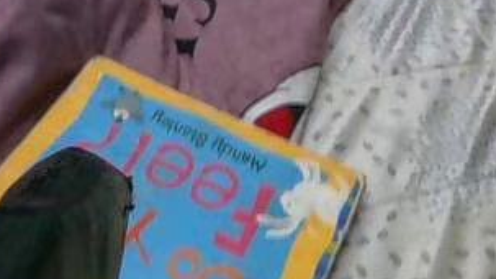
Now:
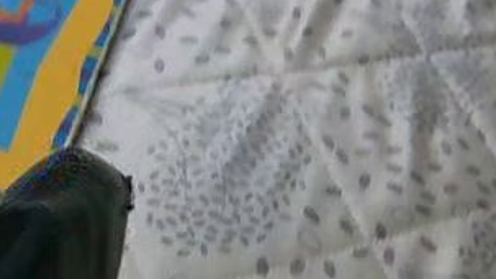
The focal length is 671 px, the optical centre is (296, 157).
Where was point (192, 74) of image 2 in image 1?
out of view
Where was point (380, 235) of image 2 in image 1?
out of view
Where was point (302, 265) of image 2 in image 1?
out of view
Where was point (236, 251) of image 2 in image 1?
out of view
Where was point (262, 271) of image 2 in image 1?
out of view
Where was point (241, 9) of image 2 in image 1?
out of view
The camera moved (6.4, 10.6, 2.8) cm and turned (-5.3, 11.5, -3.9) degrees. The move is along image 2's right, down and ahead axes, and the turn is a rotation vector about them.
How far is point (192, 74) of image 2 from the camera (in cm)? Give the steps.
In image 1: out of view, so can't triangulate
Depth ≈ 32.1 cm
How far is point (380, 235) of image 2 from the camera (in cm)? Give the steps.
In image 1: out of view, so can't triangulate
Depth ≈ 30.2 cm
